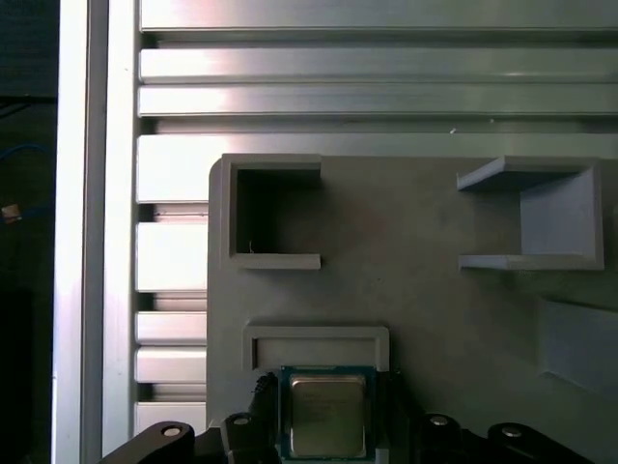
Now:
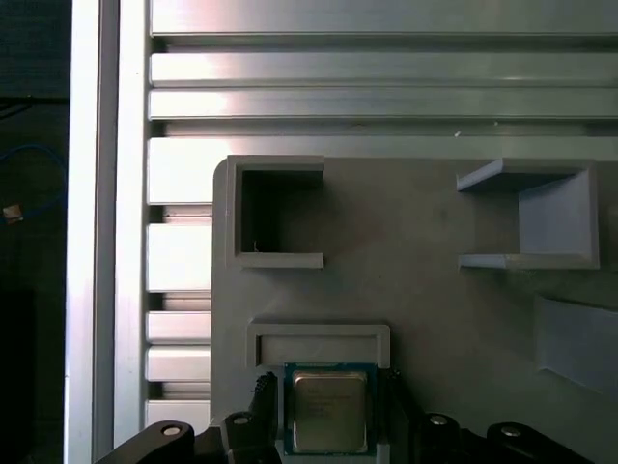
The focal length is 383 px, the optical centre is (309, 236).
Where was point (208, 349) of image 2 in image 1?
[201, 350]
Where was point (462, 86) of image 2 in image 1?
[462, 83]
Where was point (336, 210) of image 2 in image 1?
[334, 209]
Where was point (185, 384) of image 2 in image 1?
[176, 385]
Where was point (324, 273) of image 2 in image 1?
[322, 274]
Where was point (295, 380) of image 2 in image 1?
[292, 384]
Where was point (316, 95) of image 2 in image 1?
[314, 92]
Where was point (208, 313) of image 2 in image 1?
[200, 314]
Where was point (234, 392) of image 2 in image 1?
[230, 396]
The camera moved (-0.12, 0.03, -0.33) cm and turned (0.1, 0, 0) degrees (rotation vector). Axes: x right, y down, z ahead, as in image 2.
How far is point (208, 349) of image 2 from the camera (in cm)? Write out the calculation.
Same point in image 1: (201, 350)
Lens distortion: small
Corrected for the turn = (201, 350) rotated by (-0.1, 0, 0) degrees = (201, 351)
Disparity in x = 201 - 208 = -7 px, too small to triangulate
Depth by eye ≈ 17.4 cm
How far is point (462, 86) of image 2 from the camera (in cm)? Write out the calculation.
Same point in image 1: (462, 83)
Lens distortion: small
Corrected for the turn = (462, 83) rotated by (-0.1, 0, 0) degrees = (462, 84)
Disparity in y = 84 - 86 = -2 px, too small to triangulate
Depth by eye ≈ 18.0 cm
